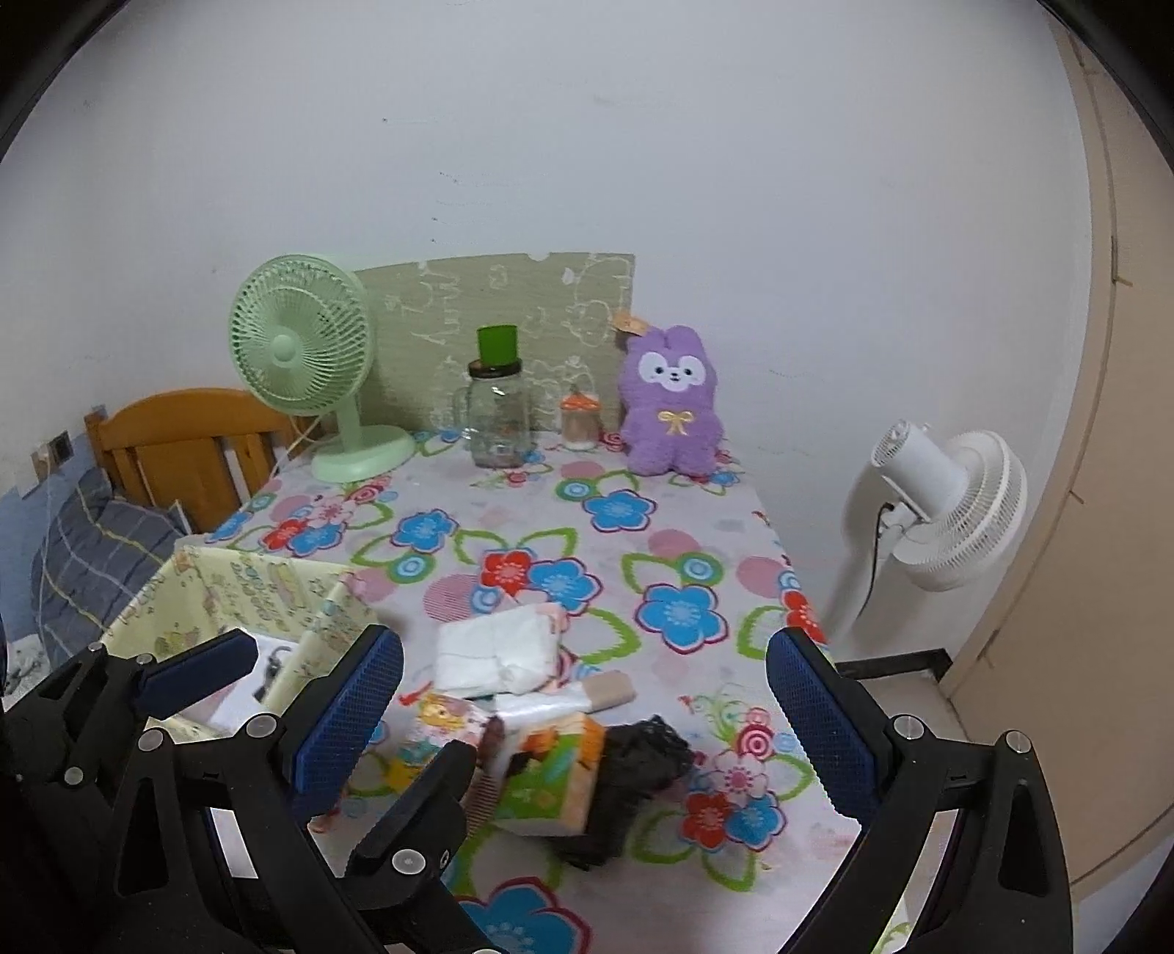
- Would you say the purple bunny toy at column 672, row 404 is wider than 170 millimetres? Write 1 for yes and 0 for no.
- 0
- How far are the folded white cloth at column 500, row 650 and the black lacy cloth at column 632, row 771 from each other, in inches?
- 4.8 inches
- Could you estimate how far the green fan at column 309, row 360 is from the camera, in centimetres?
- 44.5 centimetres
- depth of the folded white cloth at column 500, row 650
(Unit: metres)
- 0.293 metres
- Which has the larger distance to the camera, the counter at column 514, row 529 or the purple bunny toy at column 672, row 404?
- the purple bunny toy
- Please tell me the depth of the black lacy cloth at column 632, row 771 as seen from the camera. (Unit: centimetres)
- 21.7 centimetres
